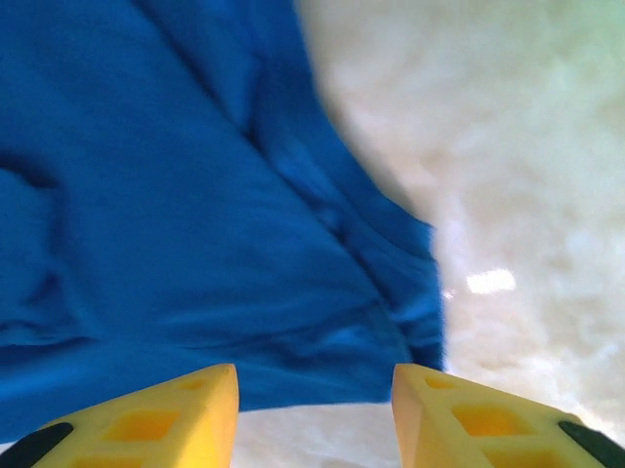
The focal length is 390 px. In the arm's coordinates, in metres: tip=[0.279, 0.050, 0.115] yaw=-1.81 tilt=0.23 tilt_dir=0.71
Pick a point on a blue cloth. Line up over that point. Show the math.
Blue cloth: pixel (193, 224)
Going straight down, the gripper lands at: (352, 244)
Offset right in the picture ≈ -0.082 m
Offset up in the picture ≈ 0.007 m
Picture right, in the arm's axes = (cos(yaw), sin(yaw)) = (cos(-1.81), sin(-1.81)) = (-0.237, -0.972)
Picture up, in the arm's axes = (-sin(yaw), cos(yaw)) = (0.972, -0.237)
Move = offset right × picture right + offset up × picture up = -0.082 × (-0.237, -0.972) + 0.007 × (0.972, -0.237) = (0.026, 0.078) m
New position = tip + move = (0.279, 0.050) + (0.026, 0.078) = (0.305, 0.128) m
Distance to move = √(0.026² + 0.078²) = 0.082 m
Lined up already (within 0.02 m)? 0.082 ≥ 0.02, so no
